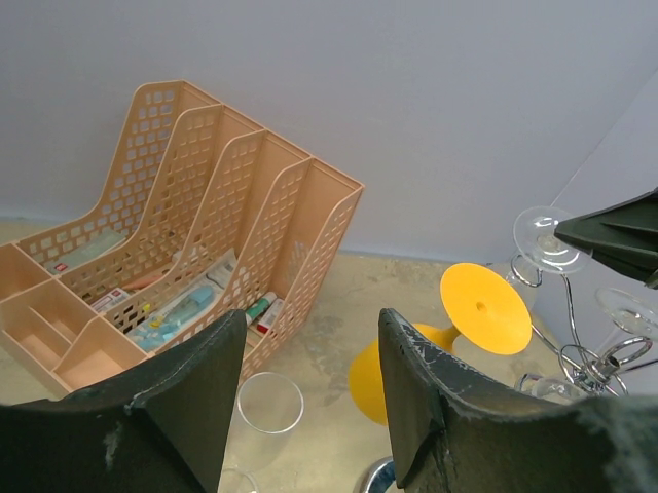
Query: Which lies at a shorter distance from the camera: the surface at column 428, row 454 or the surface at column 545, row 88? Answer in JSON.
Result: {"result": "surface at column 428, row 454"}
Query: Which lies at a shorter distance from the camera: the surface at column 430, row 28 or the surface at column 595, row 216? Answer in JSON.
Result: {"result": "surface at column 595, row 216"}
Query: Which lies at a shorter distance from the camera: the surface at column 261, row 119 or the surface at column 276, row 443? Answer in JSON.
Result: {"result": "surface at column 276, row 443"}
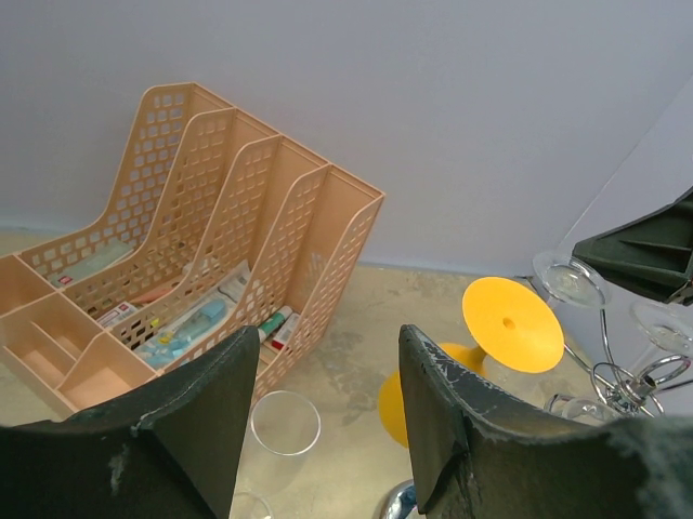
Query: Which lies at a shorter distance from the camera: the surface at column 622, row 215 or the surface at column 674, row 50? Answer in JSON.
Result: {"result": "surface at column 674, row 50"}
Query: Which lies at a shorter distance from the camera: the surface at column 661, row 333 or the surface at column 141, row 478? Answer in JSON.
Result: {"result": "surface at column 141, row 478"}
Query: Which lies at a shorter distance from the camera: the surface at column 216, row 265 or the surface at column 119, row 384? Answer in JSON.
Result: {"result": "surface at column 119, row 384"}
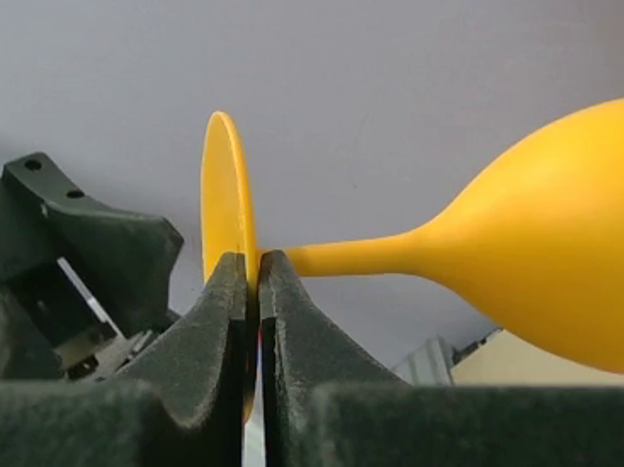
Query: Which lies at a shorter distance from the camera: the surface at column 322, row 219 or the surface at column 349, row 423? Answer in JSON.
Result: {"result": "surface at column 349, row 423"}
Query: Which lies at a shorter distance from the camera: the surface at column 366, row 9 or the surface at column 107, row 191? Answer in JSON.
Result: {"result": "surface at column 366, row 9"}
Query: Which lies at a shorter distance from the camera: the surface at column 376, row 28 or the surface at column 310, row 174? Answer in JSON.
Result: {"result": "surface at column 376, row 28"}
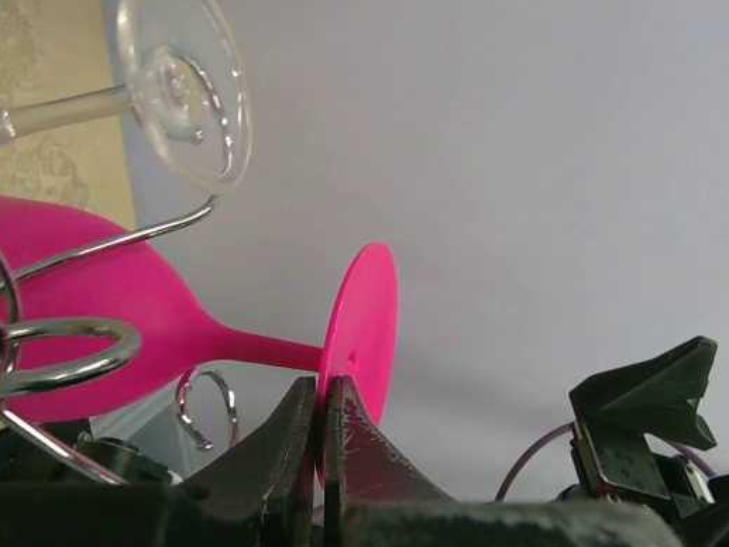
Query: Which lies at a shorter distance from the camera: the surface at column 198, row 203 or the surface at column 725, row 148? Answer in JSON.
Result: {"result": "surface at column 725, row 148"}
